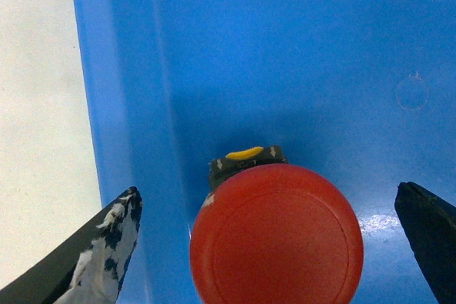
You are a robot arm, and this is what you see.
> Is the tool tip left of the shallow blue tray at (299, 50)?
Yes
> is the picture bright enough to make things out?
yes, it's well lit
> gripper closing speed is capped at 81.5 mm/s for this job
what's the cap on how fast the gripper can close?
81.5 mm/s
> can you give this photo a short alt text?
round red object in a blue tray between gripper fingers
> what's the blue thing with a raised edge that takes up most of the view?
a blue tray or bin
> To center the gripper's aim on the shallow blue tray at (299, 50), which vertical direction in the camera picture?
Up
